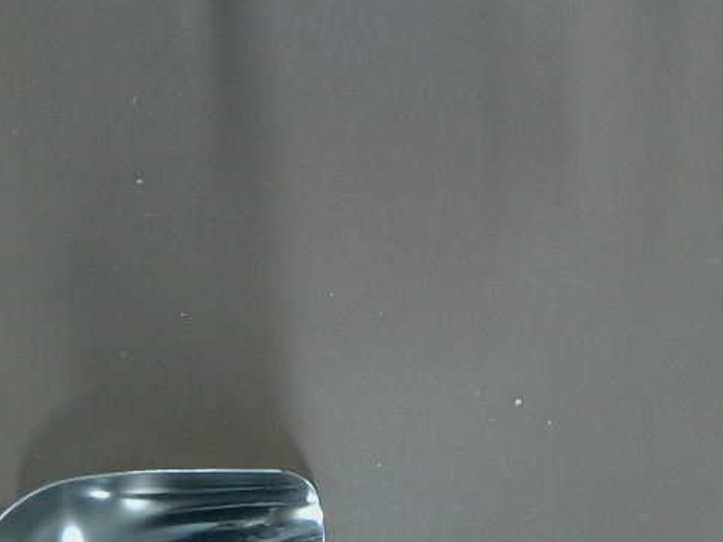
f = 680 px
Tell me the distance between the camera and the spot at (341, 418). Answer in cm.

32.1

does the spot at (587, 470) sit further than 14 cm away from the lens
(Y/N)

Y

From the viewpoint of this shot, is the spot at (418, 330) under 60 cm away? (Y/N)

Y

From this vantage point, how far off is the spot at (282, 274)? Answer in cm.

31.7

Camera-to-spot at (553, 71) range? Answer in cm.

30.9

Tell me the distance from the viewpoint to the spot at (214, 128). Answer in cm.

31.3

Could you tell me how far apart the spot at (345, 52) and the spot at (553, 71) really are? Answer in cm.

9.4

